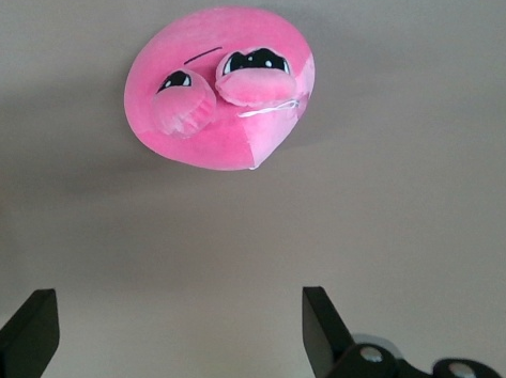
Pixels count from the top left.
the pink toy at (221, 87) offset from the fingertips along pointing direction: 14 cm
shift to point the gripper at the pink toy at (221, 87): Right: 2 cm, up: 8 cm
